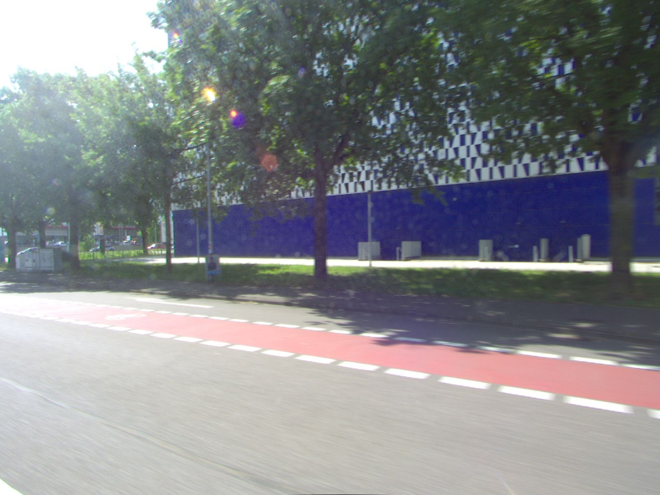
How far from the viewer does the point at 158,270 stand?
25.3 meters

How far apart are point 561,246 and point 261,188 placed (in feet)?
58.5

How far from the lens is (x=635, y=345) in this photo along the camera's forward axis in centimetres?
675

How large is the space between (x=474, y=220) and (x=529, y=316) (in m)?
18.2

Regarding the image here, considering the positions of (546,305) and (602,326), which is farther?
(546,305)

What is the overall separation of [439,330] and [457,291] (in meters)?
5.69

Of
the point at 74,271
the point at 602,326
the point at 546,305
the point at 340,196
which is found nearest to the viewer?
the point at 602,326

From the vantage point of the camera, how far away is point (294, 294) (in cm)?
1393

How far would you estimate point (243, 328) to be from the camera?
8.36 meters

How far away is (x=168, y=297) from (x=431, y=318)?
9.59 m

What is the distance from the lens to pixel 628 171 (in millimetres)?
10582

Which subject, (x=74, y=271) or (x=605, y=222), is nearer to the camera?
(x=605, y=222)

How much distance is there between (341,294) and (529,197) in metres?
16.6

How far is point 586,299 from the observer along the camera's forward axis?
10.7 meters

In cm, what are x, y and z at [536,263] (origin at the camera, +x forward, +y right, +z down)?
(2144, 1104, 82)

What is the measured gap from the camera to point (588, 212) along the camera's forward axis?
2289 centimetres

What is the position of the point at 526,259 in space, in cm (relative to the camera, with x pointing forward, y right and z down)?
(2470, 1214, 72)

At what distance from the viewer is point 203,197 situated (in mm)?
22810

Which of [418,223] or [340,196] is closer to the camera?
[418,223]

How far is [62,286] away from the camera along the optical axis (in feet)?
63.8

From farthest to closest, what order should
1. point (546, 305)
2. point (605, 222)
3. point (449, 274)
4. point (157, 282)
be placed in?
point (605, 222), point (157, 282), point (449, 274), point (546, 305)

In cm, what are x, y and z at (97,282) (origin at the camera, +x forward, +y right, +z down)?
(1963, -1114, 164)

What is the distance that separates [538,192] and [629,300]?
50.6 feet
